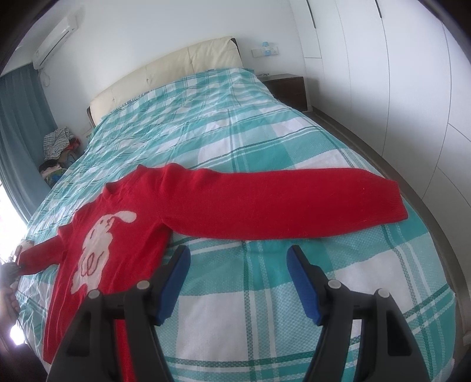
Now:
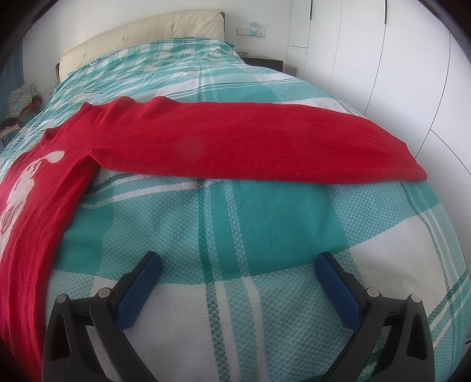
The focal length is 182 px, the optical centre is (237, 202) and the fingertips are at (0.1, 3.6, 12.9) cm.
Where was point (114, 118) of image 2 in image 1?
[172, 186]
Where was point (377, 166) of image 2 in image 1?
[360, 216]
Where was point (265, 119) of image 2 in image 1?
[281, 189]
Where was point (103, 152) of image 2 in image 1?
[173, 221]
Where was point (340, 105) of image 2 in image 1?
[341, 155]
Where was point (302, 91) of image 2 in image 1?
[311, 147]
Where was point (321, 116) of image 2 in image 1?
[321, 178]
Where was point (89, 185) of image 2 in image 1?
[167, 244]
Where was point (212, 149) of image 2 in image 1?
[248, 219]
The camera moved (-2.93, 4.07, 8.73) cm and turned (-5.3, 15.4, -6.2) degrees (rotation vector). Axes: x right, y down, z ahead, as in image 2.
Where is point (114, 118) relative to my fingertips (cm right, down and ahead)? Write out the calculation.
In image 1: (172, 186)
Lens distortion: too large to triangulate
Depth: about 18.3 cm
Right of the camera: about -16.5 cm
Down from the camera: about -11.3 cm
Offset = (right, down, depth) - fingertips = (-16.5, -11.3, 18.3) - (0.1, 3.6, 12.9) = (-16.6, -14.9, 5.4) cm
Between the fingers? no
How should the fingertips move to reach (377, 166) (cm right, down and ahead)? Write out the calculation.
In image 1: (360, 216)
Lens distortion: too large to triangulate
Depth: about 11.7 cm
Right of the camera: about 11.7 cm
Down from the camera: about -3.0 cm
Offset = (right, down, depth) - fingertips = (11.7, -3.0, 11.7) - (0.1, 3.6, 12.9) = (11.6, -6.6, -1.2) cm
Between the fingers? no
